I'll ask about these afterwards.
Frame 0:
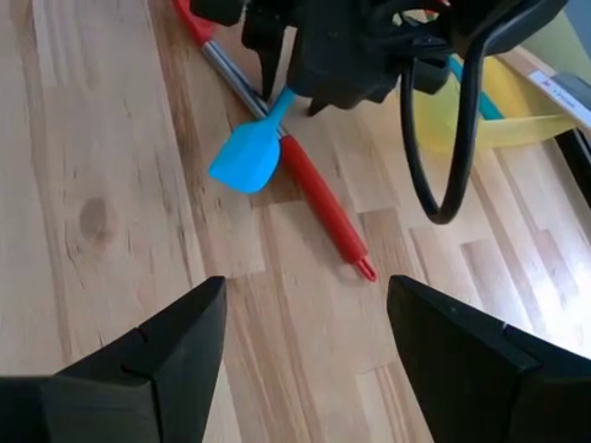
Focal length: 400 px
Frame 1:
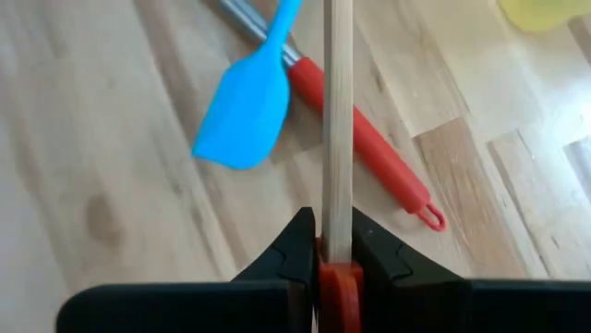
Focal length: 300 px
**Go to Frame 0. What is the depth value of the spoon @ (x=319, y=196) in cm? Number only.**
30.9

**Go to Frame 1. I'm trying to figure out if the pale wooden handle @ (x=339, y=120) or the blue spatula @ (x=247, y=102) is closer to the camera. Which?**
pale wooden handle

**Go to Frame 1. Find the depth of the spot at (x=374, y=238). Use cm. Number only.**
7.8

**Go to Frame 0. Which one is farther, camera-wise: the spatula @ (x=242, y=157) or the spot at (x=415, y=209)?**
spot at (x=415, y=209)

